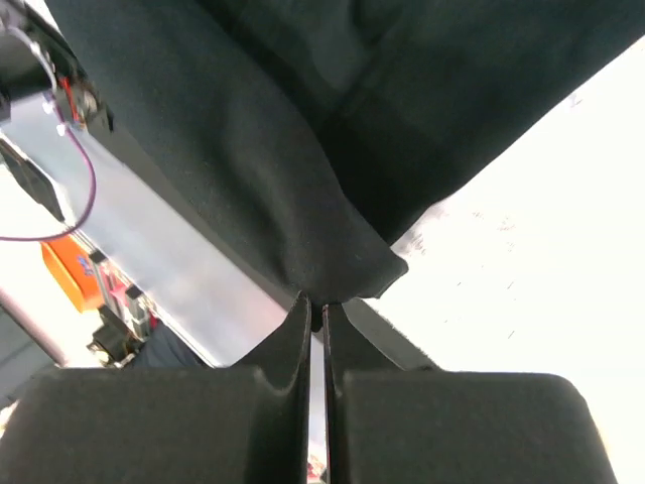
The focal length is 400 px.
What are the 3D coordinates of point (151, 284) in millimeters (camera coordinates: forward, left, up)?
(721, 313, -70)

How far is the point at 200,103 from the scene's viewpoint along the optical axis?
0.174 m

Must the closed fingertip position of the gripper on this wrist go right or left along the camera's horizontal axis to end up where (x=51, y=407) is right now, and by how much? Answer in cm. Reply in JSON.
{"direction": "left", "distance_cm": 2.1}

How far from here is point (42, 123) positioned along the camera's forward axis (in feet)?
1.873

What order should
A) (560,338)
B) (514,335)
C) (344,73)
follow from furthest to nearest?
(514,335) → (560,338) → (344,73)

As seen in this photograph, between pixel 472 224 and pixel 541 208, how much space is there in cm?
4.0

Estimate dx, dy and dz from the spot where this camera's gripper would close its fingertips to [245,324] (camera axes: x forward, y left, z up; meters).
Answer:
(0.400, 0.106, -0.088)

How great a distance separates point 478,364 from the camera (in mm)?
302

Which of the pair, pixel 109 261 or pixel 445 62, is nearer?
pixel 445 62

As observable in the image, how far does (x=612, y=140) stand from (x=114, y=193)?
1.887 ft

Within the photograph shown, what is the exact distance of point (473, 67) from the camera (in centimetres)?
17.5

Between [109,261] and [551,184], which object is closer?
[551,184]

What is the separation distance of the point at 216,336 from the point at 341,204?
0.570 metres

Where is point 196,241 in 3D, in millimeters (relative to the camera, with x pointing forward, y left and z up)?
(484, 155, 6)

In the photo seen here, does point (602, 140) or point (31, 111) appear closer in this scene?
point (602, 140)

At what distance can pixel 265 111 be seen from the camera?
17.4 centimetres

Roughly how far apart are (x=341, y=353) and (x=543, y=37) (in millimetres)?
149

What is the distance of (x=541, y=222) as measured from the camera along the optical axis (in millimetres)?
206

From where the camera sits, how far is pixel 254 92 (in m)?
0.179

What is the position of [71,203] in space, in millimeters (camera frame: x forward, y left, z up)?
(731, 469, 81)

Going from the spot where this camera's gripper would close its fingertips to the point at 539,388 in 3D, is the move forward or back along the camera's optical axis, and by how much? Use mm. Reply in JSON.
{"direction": "back", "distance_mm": 116}

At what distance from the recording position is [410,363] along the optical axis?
0.355 m

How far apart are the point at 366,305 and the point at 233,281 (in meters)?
0.205

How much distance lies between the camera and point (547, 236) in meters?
0.208

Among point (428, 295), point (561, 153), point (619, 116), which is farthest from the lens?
point (428, 295)

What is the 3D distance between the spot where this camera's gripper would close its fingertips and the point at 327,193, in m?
0.041

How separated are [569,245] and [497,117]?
79mm
